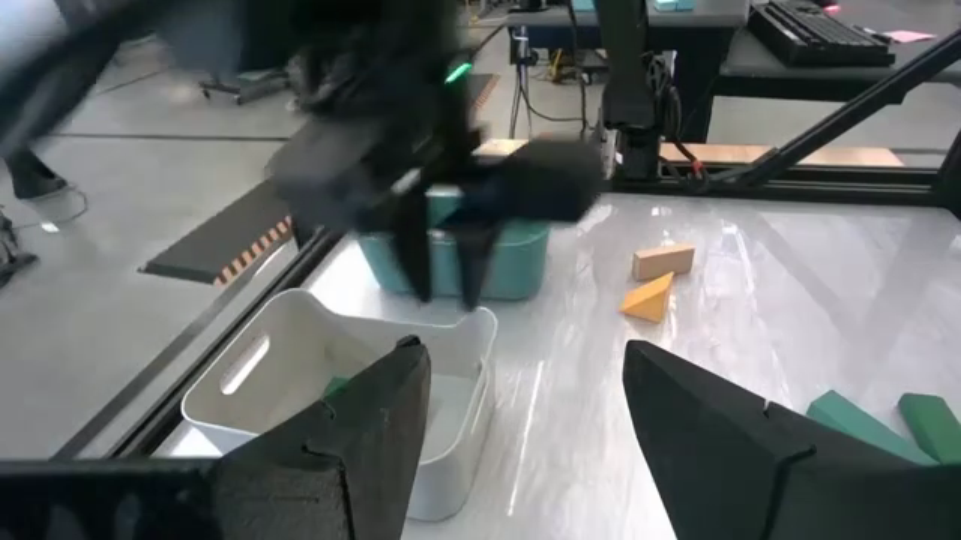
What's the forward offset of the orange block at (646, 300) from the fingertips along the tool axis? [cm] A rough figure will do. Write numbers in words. Thirty-four centimetres.
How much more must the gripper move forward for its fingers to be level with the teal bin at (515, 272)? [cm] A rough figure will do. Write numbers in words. Thirty-seven centimetres.
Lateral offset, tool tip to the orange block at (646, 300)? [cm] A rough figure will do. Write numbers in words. Right by fifteen centimetres.
